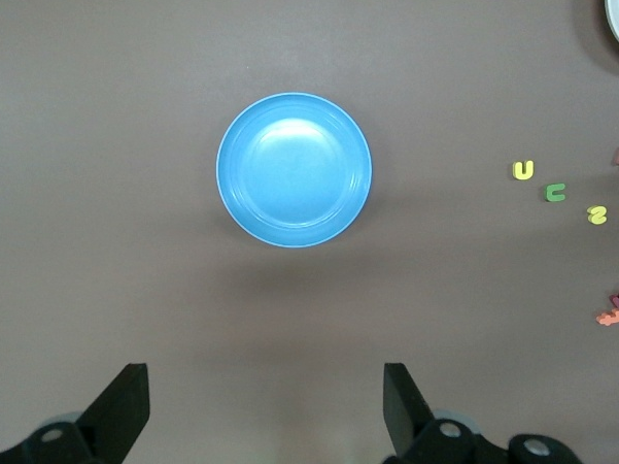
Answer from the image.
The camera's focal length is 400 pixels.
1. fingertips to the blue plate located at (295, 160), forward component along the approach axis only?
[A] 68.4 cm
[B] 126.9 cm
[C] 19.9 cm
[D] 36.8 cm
D
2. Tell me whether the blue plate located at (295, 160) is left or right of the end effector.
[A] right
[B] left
A
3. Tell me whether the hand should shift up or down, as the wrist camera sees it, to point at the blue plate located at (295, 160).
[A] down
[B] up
B
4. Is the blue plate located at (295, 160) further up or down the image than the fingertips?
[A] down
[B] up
B
